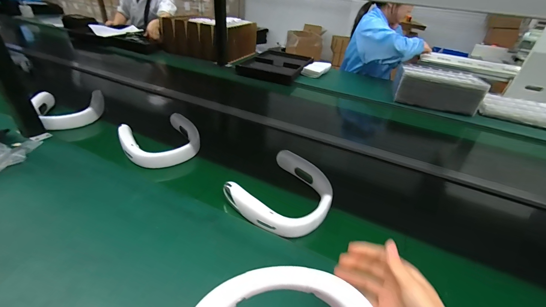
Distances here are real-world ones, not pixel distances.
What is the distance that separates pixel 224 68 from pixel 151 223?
42.03 inches

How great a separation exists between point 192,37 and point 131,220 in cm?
126.9

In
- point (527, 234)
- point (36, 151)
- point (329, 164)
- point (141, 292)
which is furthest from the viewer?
point (329, 164)

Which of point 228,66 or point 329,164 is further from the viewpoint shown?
point 329,164

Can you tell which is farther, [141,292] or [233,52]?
[233,52]

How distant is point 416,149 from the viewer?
1.605 metres

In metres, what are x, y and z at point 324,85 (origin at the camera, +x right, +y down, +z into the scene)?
(0.266, -0.354, 1.340)

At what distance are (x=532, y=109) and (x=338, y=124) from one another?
3.203 feet

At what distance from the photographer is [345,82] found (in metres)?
1.428

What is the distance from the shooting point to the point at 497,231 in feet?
5.650

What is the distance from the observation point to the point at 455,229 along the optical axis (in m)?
1.995

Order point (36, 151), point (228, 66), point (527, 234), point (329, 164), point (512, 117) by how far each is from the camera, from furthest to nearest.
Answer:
point (329, 164) > point (527, 234) > point (228, 66) > point (512, 117) > point (36, 151)

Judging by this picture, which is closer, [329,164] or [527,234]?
[527,234]

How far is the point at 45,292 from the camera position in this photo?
0.384 metres

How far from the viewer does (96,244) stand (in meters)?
0.458

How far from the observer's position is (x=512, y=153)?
128.3 cm

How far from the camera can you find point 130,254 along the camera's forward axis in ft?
1.474

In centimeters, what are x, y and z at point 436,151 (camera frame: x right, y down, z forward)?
(98.5, -1.2, 154.9)

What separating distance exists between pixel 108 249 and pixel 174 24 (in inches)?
55.20

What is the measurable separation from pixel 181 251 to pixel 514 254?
2.101m

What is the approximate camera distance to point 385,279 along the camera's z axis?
321 millimetres

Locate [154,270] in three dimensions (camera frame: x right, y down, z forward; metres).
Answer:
(-0.198, 0.195, 0.429)

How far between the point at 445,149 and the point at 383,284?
1.489m
